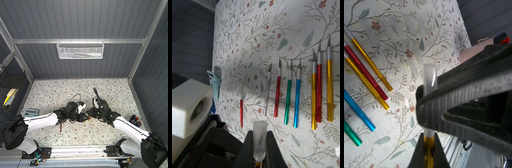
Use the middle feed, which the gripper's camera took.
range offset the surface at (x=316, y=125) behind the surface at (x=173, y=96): 0.099 metres
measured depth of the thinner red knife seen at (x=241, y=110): 0.339 metres
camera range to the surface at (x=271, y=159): 0.061 metres
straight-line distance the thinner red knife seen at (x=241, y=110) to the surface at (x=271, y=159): 0.288 metres
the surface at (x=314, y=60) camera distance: 0.166 metres
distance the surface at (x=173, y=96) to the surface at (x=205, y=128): 0.087 metres
